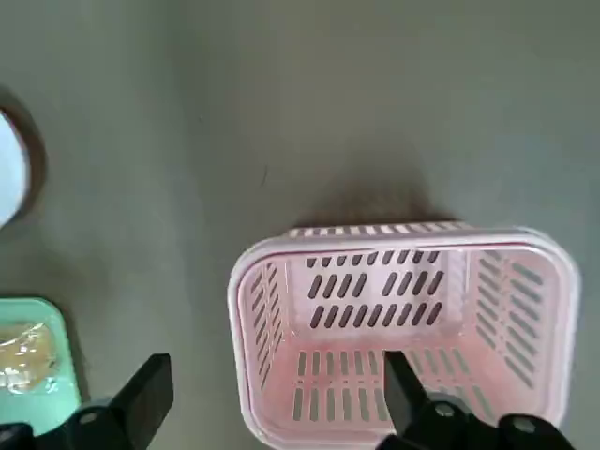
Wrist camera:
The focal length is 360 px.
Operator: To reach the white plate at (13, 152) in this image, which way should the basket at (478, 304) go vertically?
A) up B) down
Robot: A) up
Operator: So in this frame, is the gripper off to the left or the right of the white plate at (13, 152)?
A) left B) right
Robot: B) right
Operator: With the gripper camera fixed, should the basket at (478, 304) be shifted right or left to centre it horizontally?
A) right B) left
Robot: B) left
